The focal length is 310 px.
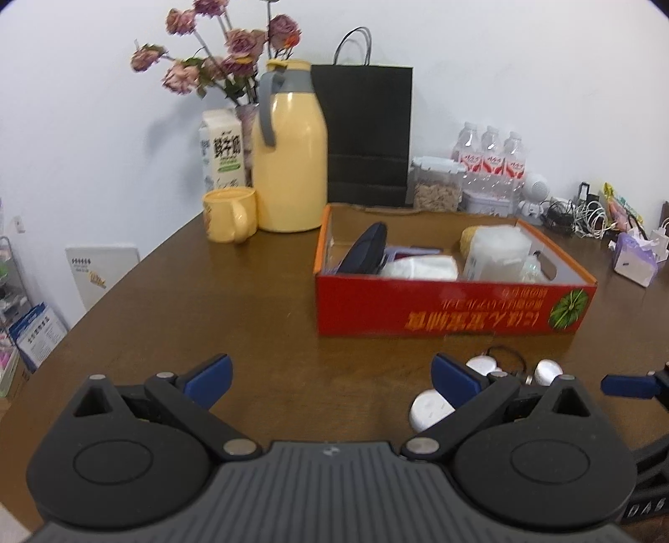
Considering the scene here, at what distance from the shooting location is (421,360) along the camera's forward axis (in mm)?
277

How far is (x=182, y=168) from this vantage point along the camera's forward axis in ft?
2.47

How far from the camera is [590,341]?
0.932 ft

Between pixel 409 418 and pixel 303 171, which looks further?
pixel 303 171

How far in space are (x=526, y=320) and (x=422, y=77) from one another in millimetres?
611

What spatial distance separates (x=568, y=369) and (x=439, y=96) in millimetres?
651

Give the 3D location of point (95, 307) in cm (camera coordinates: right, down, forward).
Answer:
(-32.4, 3.8, 33.6)

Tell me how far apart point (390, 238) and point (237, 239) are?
0.24 m

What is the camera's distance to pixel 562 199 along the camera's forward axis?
671 mm

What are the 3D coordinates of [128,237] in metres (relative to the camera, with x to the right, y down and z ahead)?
(-0.675, -0.139, 0.868)

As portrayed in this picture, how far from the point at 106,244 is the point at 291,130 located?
85.0 cm

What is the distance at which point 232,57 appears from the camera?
1.437 ft

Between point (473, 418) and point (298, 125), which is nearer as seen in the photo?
point (473, 418)

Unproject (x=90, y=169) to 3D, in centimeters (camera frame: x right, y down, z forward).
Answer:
(-79.6, -36.3, 75.2)

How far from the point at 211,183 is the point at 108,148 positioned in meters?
0.51

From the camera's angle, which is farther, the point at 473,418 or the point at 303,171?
the point at 303,171

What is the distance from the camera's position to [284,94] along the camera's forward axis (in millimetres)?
452

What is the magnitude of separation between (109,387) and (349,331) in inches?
9.60

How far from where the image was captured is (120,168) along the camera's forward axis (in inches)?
29.66

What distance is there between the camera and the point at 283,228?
0.55m

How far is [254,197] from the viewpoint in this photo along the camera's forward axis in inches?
20.63

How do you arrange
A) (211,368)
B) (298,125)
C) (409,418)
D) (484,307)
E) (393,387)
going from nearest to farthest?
1. (211,368)
2. (409,418)
3. (393,387)
4. (484,307)
5. (298,125)

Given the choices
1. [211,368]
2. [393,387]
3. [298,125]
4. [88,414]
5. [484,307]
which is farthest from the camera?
[298,125]
